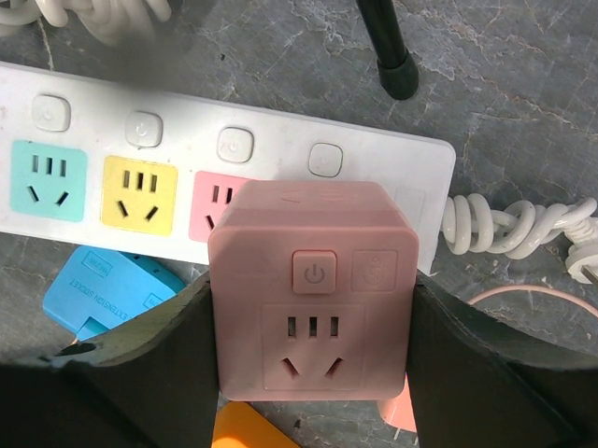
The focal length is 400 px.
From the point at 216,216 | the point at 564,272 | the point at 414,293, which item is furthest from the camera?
the point at 564,272

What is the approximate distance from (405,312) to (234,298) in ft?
0.162

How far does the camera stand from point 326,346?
0.388ft

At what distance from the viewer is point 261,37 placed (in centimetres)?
20.6

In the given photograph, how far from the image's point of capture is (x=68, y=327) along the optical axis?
22.1 centimetres

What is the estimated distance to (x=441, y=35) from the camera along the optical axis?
203 millimetres

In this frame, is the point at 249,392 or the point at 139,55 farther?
the point at 139,55

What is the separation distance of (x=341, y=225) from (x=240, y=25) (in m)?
0.142

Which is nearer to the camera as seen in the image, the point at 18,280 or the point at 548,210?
the point at 548,210

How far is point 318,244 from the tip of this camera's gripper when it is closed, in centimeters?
4.0

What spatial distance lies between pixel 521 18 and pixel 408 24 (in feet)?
0.192

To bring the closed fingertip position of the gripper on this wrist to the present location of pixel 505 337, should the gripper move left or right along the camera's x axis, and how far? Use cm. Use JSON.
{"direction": "right", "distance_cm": 3.6}

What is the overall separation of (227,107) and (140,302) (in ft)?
0.367

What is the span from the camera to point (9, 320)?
0.237 meters

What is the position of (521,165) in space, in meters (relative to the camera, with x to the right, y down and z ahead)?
(0.122, -0.032, 0.214)

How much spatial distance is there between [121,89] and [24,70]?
0.042 meters

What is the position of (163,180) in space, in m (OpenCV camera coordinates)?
(-0.063, -0.020, 0.190)

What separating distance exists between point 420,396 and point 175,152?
0.470ft

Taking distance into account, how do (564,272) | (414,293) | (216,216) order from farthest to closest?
(564,272)
(216,216)
(414,293)

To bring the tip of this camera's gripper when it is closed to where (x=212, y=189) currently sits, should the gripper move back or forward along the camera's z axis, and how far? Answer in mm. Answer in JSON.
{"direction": "forward", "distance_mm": 41}

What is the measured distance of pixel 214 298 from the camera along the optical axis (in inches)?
4.55

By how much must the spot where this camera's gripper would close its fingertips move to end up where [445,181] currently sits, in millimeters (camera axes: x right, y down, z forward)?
(61, -37, 34)

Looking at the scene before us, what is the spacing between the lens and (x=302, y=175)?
188mm

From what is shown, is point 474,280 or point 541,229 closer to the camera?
point 541,229

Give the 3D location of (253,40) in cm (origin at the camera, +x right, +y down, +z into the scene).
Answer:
(-2.3, -9.3, 20.6)

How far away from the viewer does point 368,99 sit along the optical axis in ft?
0.688

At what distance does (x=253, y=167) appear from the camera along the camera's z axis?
0.617ft
